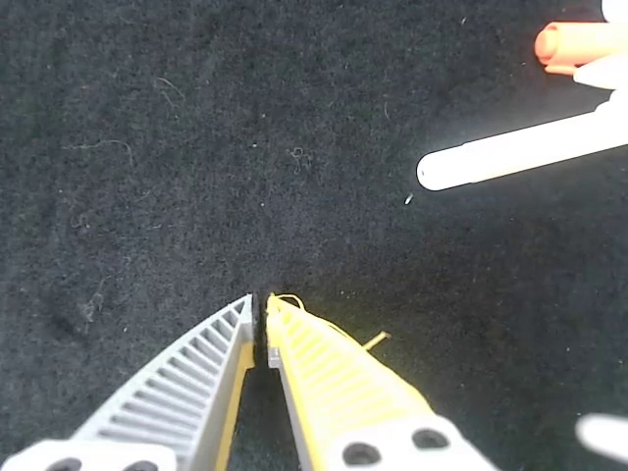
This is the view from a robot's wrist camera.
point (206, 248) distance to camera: 157 mm
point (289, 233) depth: 158 mm
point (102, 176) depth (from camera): 157 mm
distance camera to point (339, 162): 160 mm
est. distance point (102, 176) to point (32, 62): 49 mm
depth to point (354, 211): 159 mm
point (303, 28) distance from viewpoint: 163 mm
